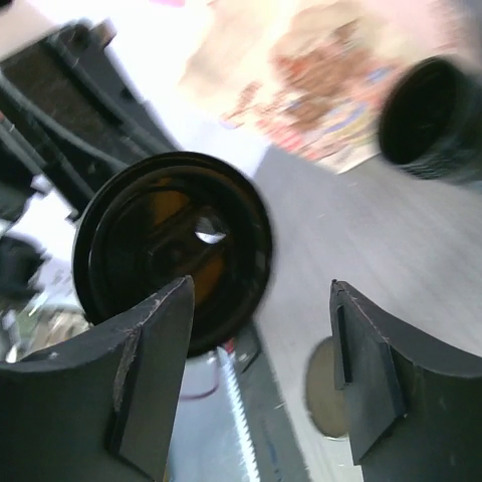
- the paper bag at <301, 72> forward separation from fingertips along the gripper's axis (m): 0.30
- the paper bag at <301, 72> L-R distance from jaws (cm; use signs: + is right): +4
